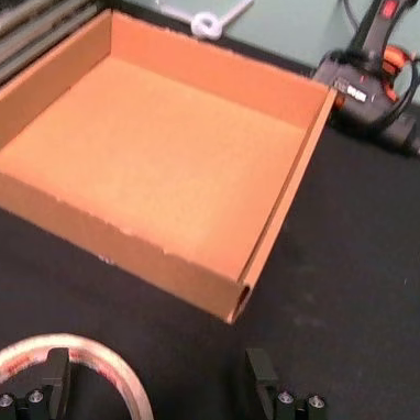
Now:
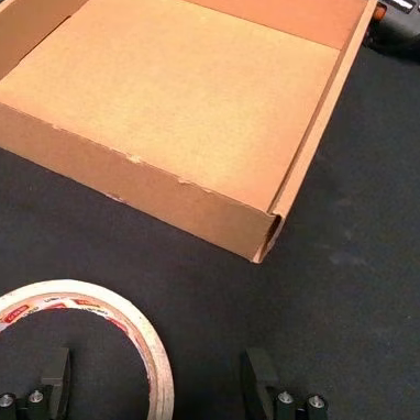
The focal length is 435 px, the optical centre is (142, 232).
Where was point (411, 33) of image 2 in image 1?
[366, 119]
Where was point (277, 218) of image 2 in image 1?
[247, 287]
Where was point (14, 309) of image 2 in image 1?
[16, 360]
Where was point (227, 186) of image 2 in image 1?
[205, 251]
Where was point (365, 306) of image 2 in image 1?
[322, 363]
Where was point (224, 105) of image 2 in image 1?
[205, 176]
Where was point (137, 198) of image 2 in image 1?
[127, 262]
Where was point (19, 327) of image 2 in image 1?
[20, 377]
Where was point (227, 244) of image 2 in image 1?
[204, 305]
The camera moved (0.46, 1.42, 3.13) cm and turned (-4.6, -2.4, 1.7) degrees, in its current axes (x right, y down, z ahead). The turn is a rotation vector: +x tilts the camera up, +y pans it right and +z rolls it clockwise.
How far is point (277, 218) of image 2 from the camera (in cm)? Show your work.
Same point in image 1: (247, 287)
Lens distortion: small
Without the rotation = (247, 287) rotated by (4.6, 2.4, -1.7) degrees = (267, 249)
Disparity in y = 249 - 218 = 31 px
Pixels from centre = 249 - 232 = 17 px
Depth = (focal length * move down - pixels from centre * move ahead) / disparity = (435 * 1.42 - 17 * 3.13) / 31 = (617.7 - 53.21) / 31 = 564.49 / 31 = 18.2 cm
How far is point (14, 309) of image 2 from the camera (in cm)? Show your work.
Same point in image 1: (16, 360)
Lens distortion: small
Without the rotation = (16, 360) rotated by (4.6, 2.4, -1.7) degrees = (41, 325)
Disparity in x = 41 - 14 = 27 px
Pixels from centre = 41 - 142 = -101 px
Depth = (focal length * move right - pixels from centre * move ahead) / disparity = (435 * 0.46 - (-101) * 3.13) / 27 = (200.1 - (-316.13)) / 27 = 516.23 / 27 = 19.1 cm
